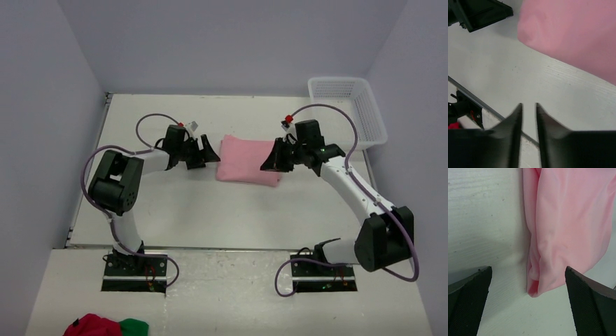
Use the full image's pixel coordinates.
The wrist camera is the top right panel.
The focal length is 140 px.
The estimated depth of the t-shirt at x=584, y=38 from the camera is 21.4 centimeters.
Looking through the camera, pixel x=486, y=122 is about 52.0 centimeters away.
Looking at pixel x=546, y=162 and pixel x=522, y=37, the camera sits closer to pixel x=546, y=162.
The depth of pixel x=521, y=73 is 35.9 centimeters.
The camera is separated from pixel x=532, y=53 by 31.9 centimeters.
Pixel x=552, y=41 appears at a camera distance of 24.6 centimeters.
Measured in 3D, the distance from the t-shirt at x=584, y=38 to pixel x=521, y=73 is 18.7 centimeters.
